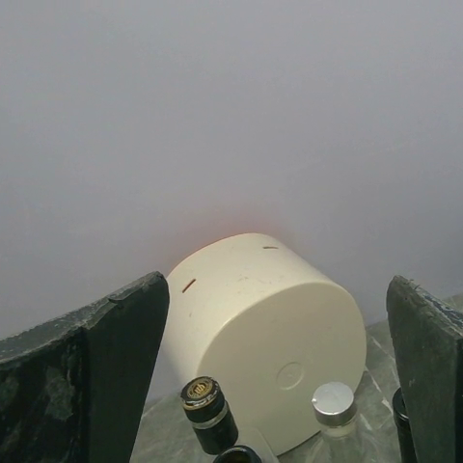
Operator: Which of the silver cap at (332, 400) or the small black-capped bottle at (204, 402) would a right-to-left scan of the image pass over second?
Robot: The small black-capped bottle.
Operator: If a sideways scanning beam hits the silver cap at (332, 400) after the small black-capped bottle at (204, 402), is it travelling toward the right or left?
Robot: Right.
